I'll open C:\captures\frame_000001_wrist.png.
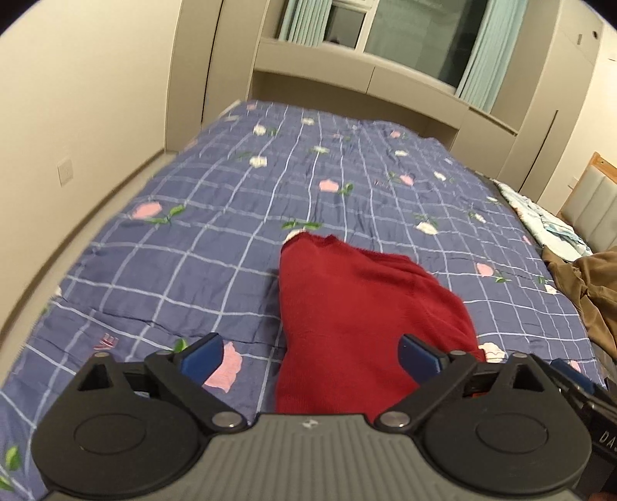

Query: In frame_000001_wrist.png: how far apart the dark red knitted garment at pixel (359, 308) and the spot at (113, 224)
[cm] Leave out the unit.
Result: 36.8
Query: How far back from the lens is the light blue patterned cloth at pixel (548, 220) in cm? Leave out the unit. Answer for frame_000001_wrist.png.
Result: 97.5
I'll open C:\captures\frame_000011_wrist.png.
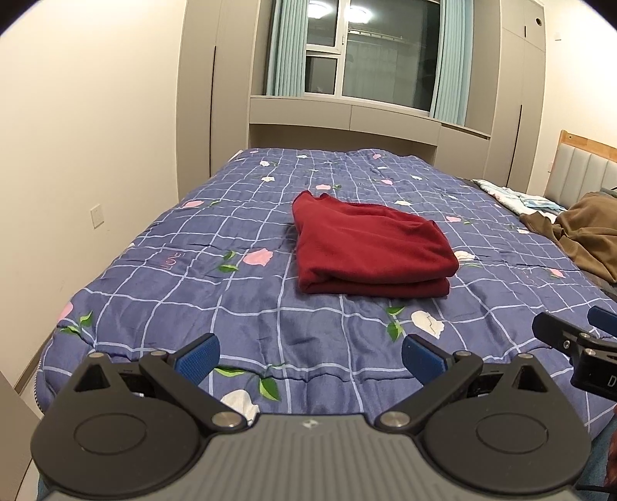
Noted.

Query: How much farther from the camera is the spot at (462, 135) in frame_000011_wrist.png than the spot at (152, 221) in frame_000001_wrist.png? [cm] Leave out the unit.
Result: 143.2
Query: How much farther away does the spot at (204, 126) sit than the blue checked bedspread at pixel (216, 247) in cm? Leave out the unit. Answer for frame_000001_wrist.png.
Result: 124.9
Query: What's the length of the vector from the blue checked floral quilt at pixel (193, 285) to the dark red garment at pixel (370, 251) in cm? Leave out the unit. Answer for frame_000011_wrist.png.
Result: 22.1
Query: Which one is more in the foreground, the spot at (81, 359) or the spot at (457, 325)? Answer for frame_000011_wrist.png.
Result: spot at (81, 359)
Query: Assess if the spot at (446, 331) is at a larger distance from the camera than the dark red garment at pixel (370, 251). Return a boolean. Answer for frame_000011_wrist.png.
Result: false
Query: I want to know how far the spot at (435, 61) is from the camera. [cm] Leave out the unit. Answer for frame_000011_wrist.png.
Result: 211.2
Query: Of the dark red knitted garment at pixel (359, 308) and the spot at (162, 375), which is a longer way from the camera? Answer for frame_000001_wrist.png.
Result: dark red knitted garment at pixel (359, 308)
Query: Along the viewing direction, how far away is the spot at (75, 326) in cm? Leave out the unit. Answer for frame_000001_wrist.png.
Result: 22.3
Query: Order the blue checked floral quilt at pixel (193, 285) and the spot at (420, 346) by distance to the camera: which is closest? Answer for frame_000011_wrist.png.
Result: spot at (420, 346)
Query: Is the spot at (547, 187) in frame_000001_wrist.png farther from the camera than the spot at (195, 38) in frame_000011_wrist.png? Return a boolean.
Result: true
